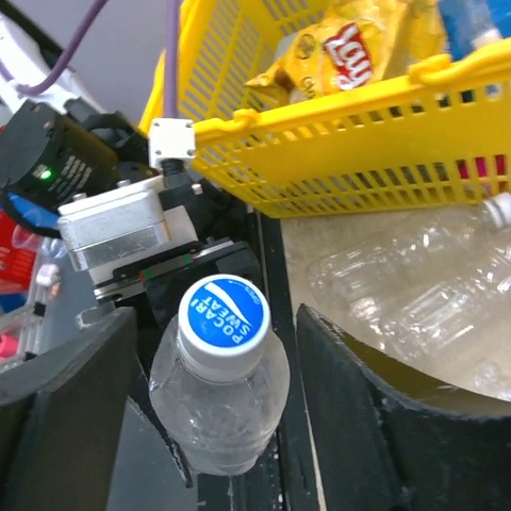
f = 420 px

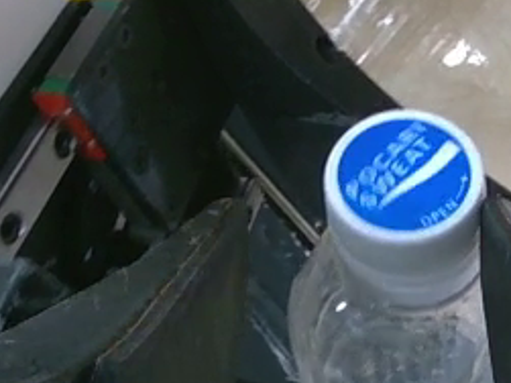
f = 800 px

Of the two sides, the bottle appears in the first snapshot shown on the right.
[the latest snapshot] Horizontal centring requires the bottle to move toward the left.
